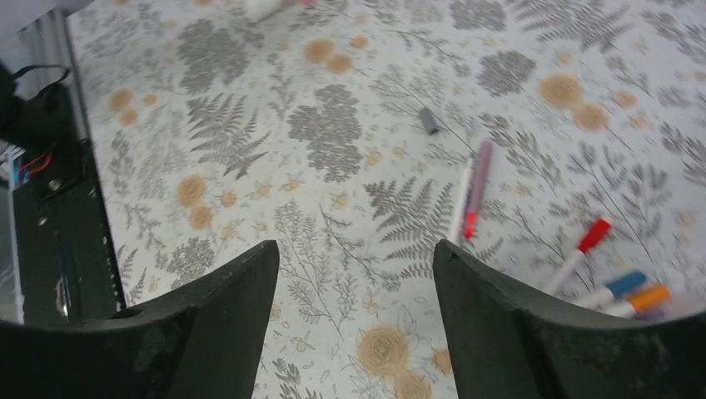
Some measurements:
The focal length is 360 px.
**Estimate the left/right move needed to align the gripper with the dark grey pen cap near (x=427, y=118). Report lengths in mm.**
It comes to 77mm right.

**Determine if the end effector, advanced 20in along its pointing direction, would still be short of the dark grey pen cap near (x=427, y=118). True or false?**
False.

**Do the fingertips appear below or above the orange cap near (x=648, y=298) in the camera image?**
In the camera image, the fingertips are above the orange cap near (x=648, y=298).

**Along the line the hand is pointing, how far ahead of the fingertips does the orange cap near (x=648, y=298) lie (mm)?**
The orange cap near (x=648, y=298): 41mm.

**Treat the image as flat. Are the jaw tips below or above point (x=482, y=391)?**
In the image, the jaw tips are above point (x=482, y=391).

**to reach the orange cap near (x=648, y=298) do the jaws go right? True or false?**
True.

